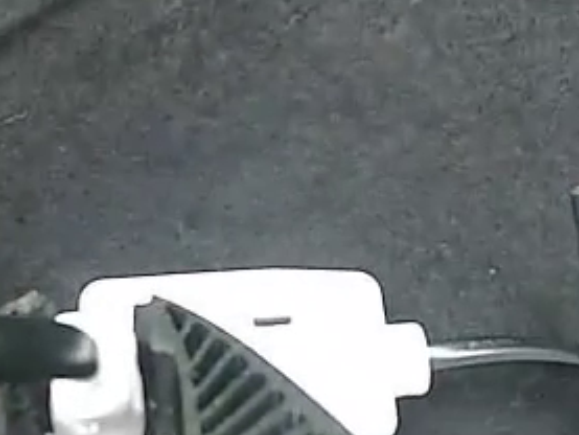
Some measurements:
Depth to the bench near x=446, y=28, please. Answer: about 185 mm
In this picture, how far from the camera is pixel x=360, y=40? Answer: about 182 mm
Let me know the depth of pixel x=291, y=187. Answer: about 174 mm
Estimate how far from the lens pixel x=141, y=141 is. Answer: about 172 mm
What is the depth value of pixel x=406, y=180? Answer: about 177 mm
